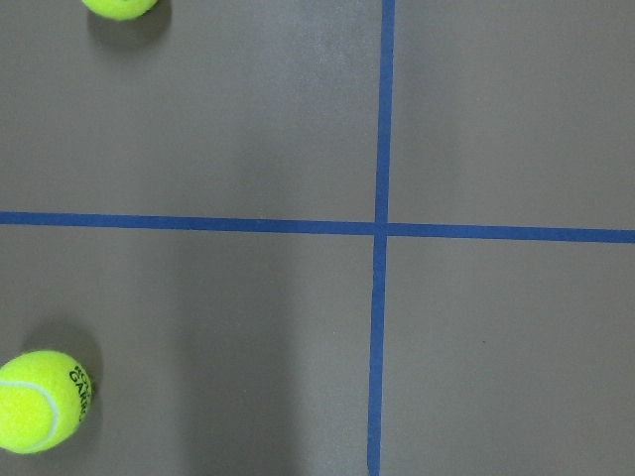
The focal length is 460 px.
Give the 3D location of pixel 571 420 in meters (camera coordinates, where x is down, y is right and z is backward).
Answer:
(0.144, 0.197, -0.355)

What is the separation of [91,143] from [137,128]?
0.039m

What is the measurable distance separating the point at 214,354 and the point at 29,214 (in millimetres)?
187

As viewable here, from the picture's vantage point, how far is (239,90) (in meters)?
0.367

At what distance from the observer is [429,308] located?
36.0cm

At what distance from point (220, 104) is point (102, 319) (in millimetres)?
196

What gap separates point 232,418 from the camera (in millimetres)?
361

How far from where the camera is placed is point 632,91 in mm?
360

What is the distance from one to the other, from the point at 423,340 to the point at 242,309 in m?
0.144

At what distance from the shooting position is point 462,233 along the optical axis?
14.17 inches

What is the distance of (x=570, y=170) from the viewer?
359 millimetres

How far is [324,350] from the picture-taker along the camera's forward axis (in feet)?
1.183

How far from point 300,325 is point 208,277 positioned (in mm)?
82

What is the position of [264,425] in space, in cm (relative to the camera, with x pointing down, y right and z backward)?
(14.9, -4.2, -36.0)

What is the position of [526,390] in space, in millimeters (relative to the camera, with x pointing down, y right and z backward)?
(120, 163, -356)

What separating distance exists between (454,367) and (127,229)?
28.1 cm

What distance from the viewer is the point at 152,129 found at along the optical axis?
14.46 inches

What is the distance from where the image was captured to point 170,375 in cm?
36.3
